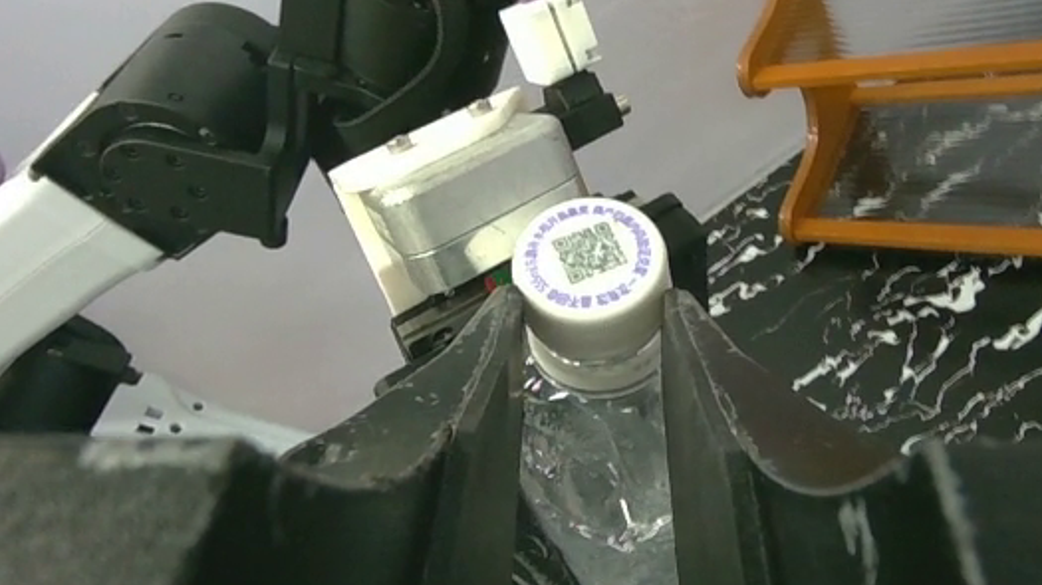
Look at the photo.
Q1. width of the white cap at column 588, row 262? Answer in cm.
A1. 2.5 centimeters

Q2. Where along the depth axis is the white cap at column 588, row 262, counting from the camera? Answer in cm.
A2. 14.0 centimeters

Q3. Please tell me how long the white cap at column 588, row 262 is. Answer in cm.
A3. 3.6 centimeters

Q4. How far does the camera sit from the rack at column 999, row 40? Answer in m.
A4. 0.516 meters

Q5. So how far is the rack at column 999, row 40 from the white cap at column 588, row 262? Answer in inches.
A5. 18.8 inches

